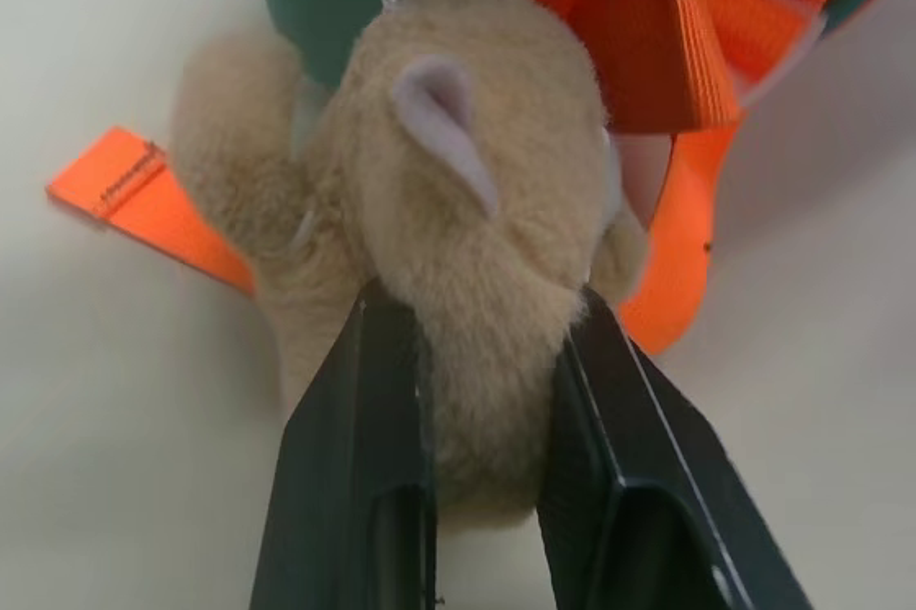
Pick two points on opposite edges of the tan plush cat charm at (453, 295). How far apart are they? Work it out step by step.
Physical span: about 6.2 cm
Edge pixels: (353, 45), (534, 498)
Span in pixels = sqrt((534 - 353)^2 + (498 - 45)^2) = 488 px
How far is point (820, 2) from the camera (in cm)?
13.0
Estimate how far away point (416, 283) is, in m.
0.073
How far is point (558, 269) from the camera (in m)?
0.074
